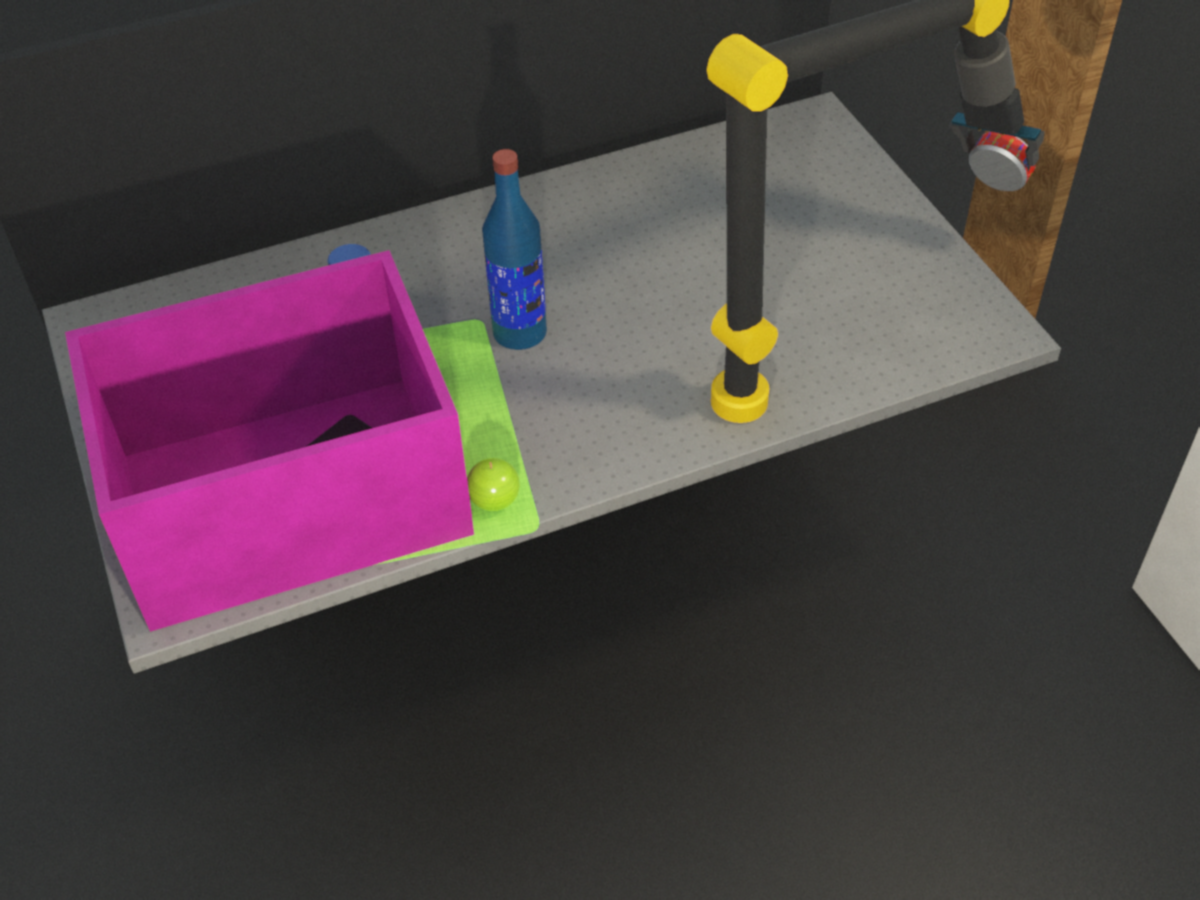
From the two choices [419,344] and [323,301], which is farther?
[323,301]

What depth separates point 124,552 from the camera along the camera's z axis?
5.391ft

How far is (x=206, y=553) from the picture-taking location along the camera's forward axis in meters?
1.691

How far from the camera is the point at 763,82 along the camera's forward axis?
1551 mm

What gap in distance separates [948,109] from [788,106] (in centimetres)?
113.1

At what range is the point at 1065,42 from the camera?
8.279 feet

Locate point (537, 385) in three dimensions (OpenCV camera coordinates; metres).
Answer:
(-0.084, -0.087, 2.010)

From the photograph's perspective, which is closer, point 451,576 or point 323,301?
point 323,301

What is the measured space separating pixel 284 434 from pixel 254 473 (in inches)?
13.03

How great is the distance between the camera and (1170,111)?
3385mm

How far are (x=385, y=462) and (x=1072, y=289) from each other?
1.808 metres

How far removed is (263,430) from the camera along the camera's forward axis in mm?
1958

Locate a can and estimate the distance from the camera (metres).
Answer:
[1000,161], 1.997 metres

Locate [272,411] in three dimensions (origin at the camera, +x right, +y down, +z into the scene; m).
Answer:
(-0.433, -0.051, 1.968)

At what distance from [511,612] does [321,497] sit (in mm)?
859

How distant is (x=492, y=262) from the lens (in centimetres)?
194.9

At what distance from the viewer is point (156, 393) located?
1876 millimetres

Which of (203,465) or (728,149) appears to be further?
(203,465)
